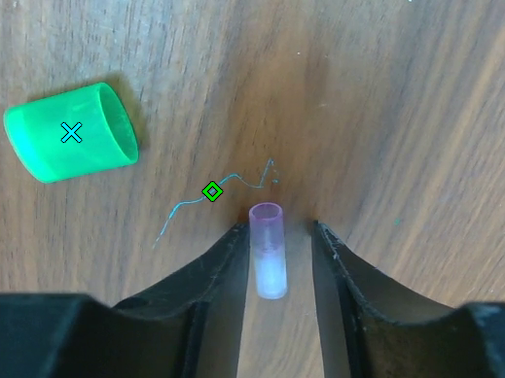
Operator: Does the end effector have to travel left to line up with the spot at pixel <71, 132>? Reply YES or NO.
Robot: YES.
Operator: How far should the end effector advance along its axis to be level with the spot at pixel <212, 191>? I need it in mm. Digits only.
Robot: 6
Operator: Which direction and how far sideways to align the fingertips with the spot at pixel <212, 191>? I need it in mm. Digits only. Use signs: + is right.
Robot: -24
